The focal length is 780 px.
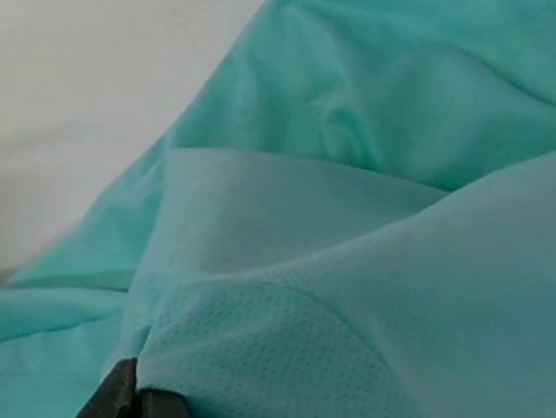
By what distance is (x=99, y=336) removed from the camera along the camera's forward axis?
0.385 m

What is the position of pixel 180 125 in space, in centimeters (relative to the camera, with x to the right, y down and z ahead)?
(-4.9, -4.1, 38.8)

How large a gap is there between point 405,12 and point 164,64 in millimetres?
130

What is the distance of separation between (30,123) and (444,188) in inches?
9.78

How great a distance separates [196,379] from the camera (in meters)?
0.129

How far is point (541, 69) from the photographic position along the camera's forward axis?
0.328 m

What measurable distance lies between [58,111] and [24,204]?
59 millimetres

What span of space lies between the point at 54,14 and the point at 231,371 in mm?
368

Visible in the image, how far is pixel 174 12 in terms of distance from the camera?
0.412 m

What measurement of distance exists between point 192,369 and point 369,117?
231mm

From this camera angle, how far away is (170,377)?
0.128m

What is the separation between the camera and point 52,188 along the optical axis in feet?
1.445

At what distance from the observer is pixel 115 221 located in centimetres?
39.5

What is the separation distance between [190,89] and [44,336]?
5.99 inches

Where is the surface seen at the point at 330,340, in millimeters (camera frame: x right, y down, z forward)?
(9, 24, 143)

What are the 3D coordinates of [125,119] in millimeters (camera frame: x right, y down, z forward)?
(-84, -49, 421)

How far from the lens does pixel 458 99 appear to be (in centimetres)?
33.4

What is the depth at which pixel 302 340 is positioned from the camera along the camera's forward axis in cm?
14.1
